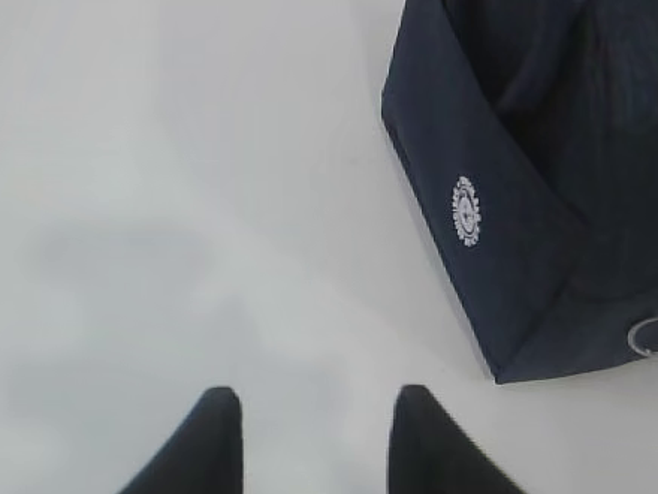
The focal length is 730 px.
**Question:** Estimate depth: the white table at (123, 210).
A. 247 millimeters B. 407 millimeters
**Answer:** B.

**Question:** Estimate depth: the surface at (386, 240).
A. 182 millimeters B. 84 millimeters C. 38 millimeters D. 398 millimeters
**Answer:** D.

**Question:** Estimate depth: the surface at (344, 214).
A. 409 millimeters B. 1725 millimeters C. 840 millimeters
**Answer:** A.

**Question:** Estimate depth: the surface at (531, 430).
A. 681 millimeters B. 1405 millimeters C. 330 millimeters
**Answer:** C.

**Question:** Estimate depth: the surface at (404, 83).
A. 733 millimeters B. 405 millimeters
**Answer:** B.

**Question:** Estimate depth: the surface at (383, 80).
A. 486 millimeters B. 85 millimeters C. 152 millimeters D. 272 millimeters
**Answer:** A.

